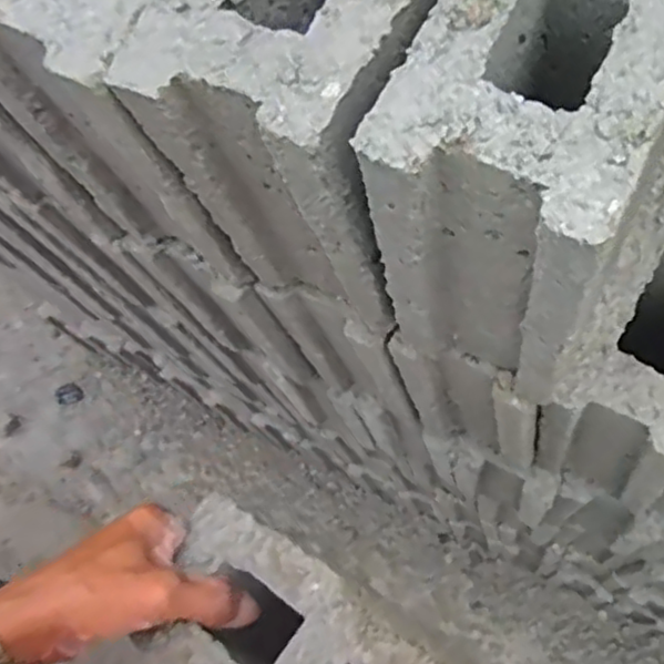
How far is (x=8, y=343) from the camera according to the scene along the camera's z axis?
1.745 metres

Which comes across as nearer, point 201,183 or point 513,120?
point 513,120

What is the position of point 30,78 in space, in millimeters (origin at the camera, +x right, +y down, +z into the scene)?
(-132, -113, 368)

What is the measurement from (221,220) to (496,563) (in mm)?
1116

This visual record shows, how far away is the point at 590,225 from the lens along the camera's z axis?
242 millimetres

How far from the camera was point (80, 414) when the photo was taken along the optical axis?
1.669m

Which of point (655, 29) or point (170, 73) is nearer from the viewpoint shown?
point (655, 29)

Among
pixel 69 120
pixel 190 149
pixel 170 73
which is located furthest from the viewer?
pixel 69 120

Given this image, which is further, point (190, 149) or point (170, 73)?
point (190, 149)

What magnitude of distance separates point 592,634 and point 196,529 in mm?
1047

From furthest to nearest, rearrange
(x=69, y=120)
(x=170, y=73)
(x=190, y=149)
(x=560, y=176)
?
(x=69, y=120) → (x=190, y=149) → (x=170, y=73) → (x=560, y=176)

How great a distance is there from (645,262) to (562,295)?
0.193 metres

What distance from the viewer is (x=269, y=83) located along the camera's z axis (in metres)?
0.290

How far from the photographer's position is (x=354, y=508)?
1.432 m

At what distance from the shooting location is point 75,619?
40.7 centimetres

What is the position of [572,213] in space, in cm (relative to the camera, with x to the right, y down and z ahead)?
(8.3, -4.0, 24.4)

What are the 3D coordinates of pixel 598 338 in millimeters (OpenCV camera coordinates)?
(163, 4, 428)

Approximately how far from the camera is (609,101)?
0.846ft

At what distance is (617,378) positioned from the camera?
16.36 inches

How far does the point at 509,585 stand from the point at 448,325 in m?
1.060

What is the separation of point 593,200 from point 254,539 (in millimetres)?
286

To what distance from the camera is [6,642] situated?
1.305 feet
